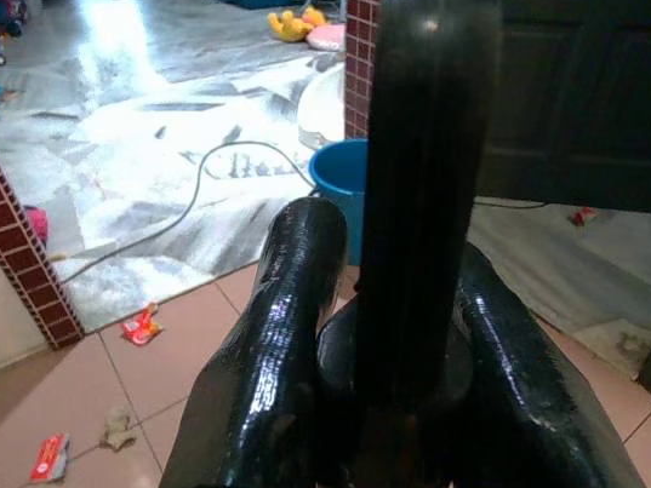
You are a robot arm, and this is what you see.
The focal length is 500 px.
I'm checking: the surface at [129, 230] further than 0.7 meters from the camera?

Yes.

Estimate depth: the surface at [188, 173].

1.62 meters.

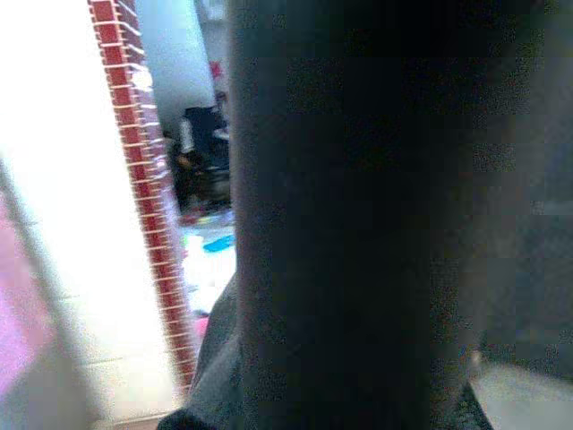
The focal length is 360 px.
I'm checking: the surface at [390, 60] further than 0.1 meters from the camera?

No.

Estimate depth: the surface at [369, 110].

0.06 meters.

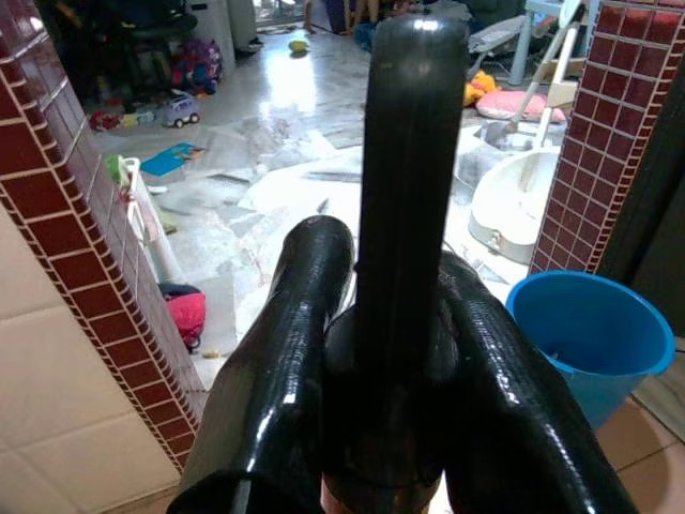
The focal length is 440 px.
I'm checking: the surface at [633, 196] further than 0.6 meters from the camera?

Yes.

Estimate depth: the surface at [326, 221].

0.10 meters.

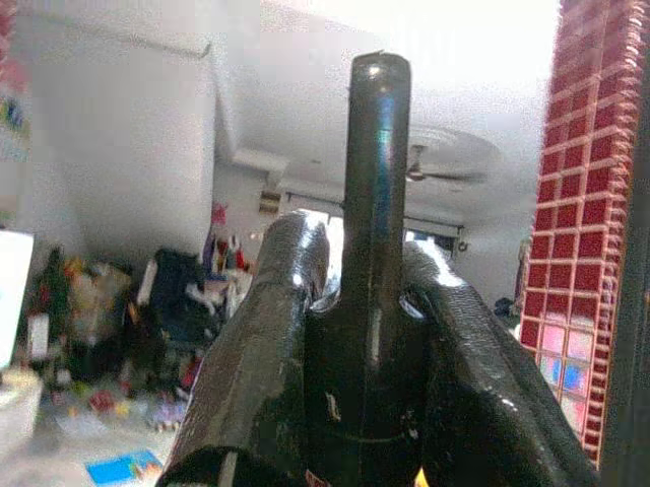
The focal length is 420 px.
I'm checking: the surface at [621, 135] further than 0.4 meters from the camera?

Yes.

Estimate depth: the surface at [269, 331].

0.06 meters.

